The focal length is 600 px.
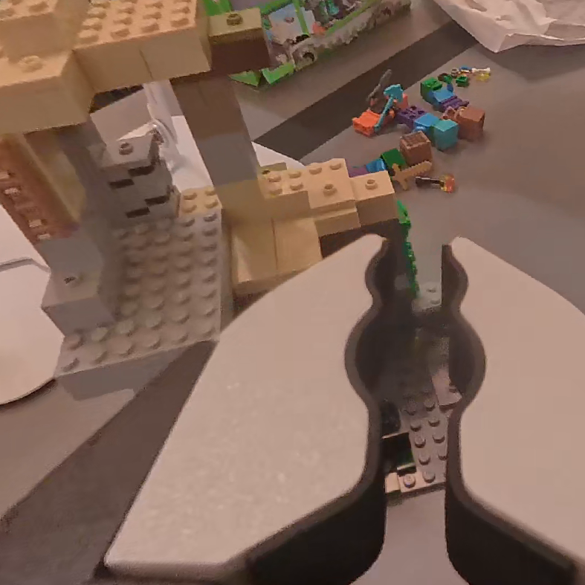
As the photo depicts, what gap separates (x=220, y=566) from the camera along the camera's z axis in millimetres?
66

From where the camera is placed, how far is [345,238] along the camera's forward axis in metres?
0.229

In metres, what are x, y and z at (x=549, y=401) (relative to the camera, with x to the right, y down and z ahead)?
(0.036, 0.015, 0.078)

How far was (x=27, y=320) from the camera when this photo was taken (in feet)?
1.179

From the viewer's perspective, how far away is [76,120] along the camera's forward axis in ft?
0.562

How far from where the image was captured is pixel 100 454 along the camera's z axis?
0.268 feet

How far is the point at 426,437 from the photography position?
0.811ft

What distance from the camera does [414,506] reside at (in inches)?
9.14

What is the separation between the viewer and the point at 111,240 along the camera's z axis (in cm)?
21.3

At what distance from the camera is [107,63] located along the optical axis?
0.177 metres

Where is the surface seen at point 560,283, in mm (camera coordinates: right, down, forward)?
(141, -4, 287)
